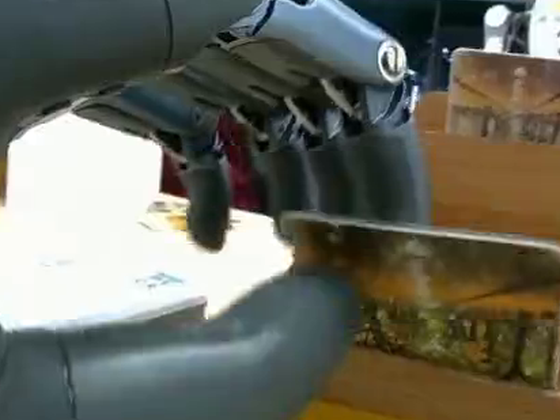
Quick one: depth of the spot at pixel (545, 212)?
The camera is 22.2 centimeters from the spot at pixel (545, 212).
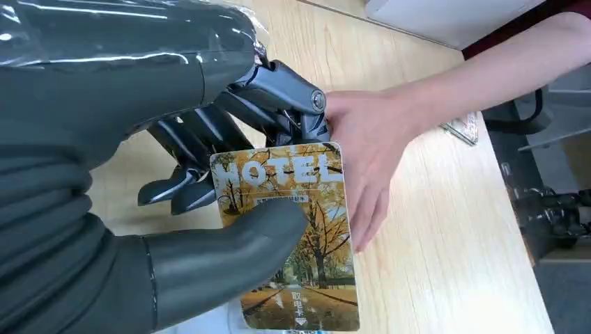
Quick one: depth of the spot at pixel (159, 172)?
The camera is 16.6 centimeters from the spot at pixel (159, 172).
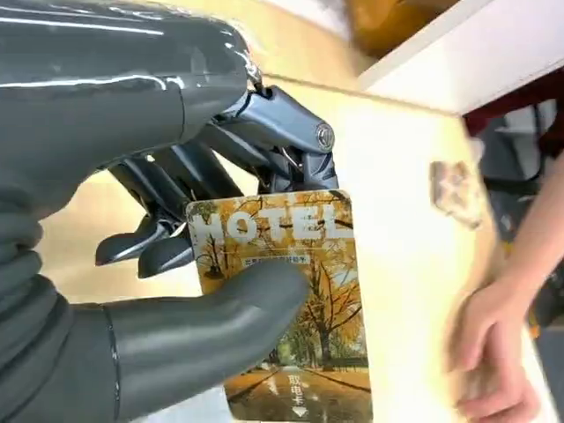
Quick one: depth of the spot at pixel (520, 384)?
The camera is 29.9 centimeters from the spot at pixel (520, 384).
